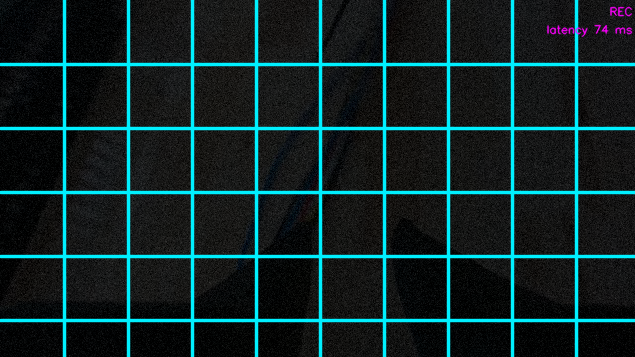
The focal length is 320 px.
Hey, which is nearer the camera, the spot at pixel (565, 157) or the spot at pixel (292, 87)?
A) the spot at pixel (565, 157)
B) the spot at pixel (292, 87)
A)

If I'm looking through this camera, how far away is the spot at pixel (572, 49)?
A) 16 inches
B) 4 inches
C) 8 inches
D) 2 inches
C)

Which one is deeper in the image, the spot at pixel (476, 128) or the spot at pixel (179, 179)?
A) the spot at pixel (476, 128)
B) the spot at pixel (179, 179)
B)

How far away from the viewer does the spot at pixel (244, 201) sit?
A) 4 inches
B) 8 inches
B)

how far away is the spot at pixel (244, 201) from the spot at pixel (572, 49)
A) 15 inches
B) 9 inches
B)

